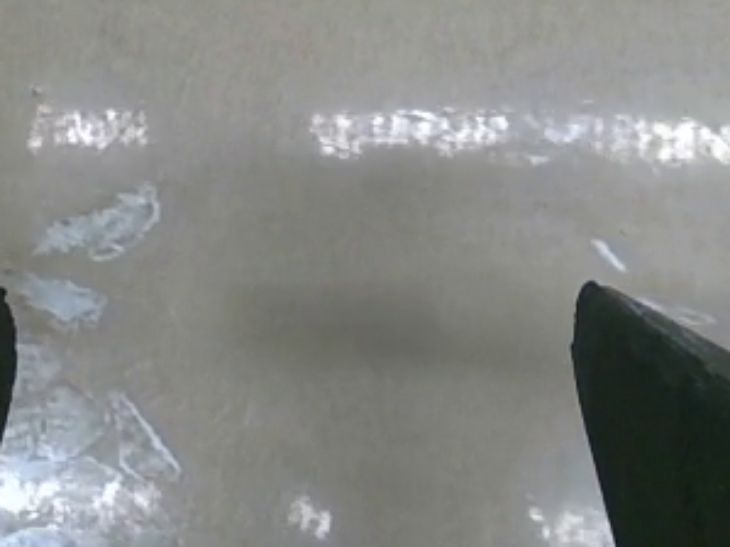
depth at point column 723, row 431: 100 millimetres
distance camera to point column 223, row 223: 225 millimetres
point column 438, row 76 z-depth: 222 millimetres
distance camera to point column 448, row 54: 222 millimetres
estimated depth of point column 1, row 421: 142 millimetres
distance camera to point column 67, row 521: 232 millimetres
depth to point column 545, row 262: 225 millimetres
